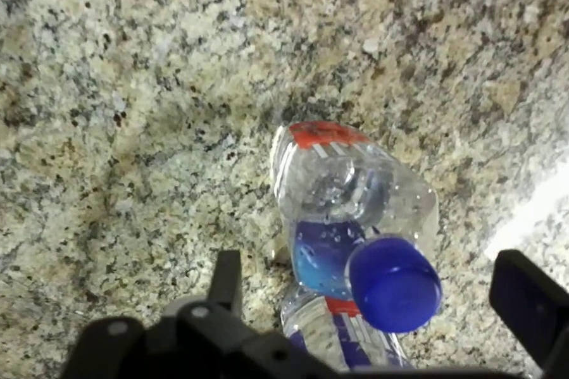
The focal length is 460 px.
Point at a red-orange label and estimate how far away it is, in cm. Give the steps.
Location: (315, 132)
Opposite edges: (293, 136), (358, 131)
Span in pixels = sqrt((358 - 293)**2 + (136 - 131)**2) = 65 px
Actual span ~ 3.8 cm
Depth = focal length * actual span / span in pixels = 460 * 3.8 / 65 = 26.9 cm
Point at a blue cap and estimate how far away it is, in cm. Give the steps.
Location: (394, 279)
Opposite edges: (367, 241), (420, 326)
Span in pixels = sqrt((420 - 367)**2 + (326 - 241)**2) = 100 px
Actual span ~ 3.6 cm
Depth = focal length * actual span / span in pixels = 460 * 3.6 / 100 = 16.6 cm
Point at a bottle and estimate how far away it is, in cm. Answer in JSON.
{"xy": [357, 205], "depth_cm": 21.2}
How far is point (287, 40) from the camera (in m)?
0.294
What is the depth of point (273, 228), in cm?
34.1
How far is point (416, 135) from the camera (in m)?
0.325
